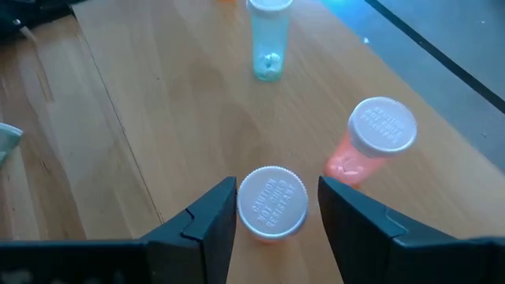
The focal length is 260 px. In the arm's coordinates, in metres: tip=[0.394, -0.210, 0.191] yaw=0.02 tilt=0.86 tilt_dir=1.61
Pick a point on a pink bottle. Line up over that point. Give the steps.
Pink bottle: at (381, 133)
Going straight down, the gripper lands at: (282, 185)
Gap right in the picture: about 0.040 m
Gap up in the picture: about 0.017 m
Picture right, in the arm's axes = (cos(yaw), sin(yaw)) = (cos(0.02), sin(0.02)) = (1.000, 0.020)
Picture up, in the arm's axes = (-sin(yaw), cos(yaw)) = (-0.020, 1.000)
Move = gap right * picture right + gap up * picture up = 0.040 * (1.000, 0.020) + 0.017 * (-0.020, 1.000) = (0.040, 0.018) m
Target = tip + move = (0.394, -0.210) + (0.040, 0.018) = (0.434, -0.192) m
Distance to move = sqrt(0.040^2 + 0.018^2) = 0.044 m
Already lined up (within 0.02 m)? 0.044 >= 0.02, so no
